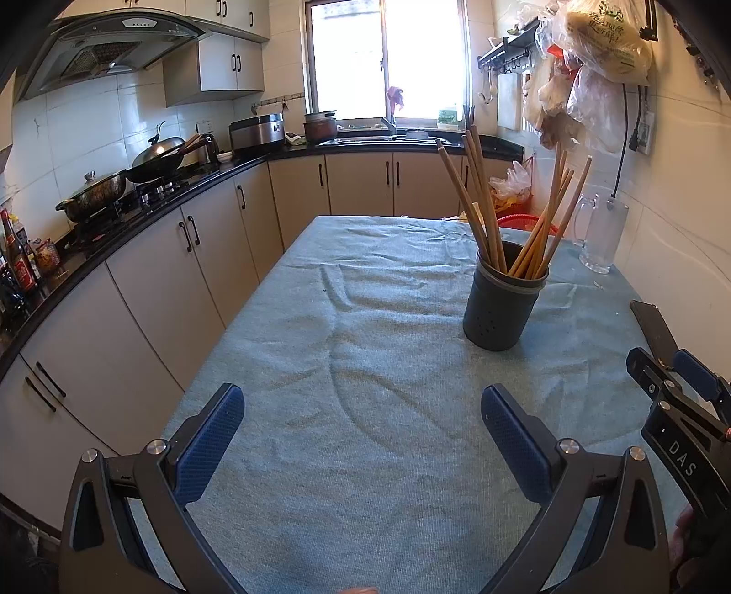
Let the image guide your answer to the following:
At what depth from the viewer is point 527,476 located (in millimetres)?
65

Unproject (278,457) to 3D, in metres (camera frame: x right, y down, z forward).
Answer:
(-0.073, 0.131, 0.207)

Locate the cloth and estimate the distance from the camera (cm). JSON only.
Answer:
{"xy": [366, 347], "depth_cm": 31.0}

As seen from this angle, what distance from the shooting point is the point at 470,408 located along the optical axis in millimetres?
241

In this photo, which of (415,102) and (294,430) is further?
(415,102)

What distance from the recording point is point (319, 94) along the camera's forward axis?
1.650 m

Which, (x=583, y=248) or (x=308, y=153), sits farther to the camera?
(x=308, y=153)

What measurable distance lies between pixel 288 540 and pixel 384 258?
0.411m

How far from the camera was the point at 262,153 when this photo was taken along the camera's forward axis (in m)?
1.394

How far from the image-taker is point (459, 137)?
1.574 metres

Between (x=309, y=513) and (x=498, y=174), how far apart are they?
5.125 ft

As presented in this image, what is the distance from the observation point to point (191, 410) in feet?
0.779

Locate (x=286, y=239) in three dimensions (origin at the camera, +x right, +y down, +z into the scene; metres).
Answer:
(-0.497, -0.421, 1.745)

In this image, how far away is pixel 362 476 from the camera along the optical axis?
0.643 feet

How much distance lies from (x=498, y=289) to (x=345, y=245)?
1.041 feet

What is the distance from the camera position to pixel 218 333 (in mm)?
1172

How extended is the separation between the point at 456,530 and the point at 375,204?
1.543m

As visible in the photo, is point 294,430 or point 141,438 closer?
point 294,430
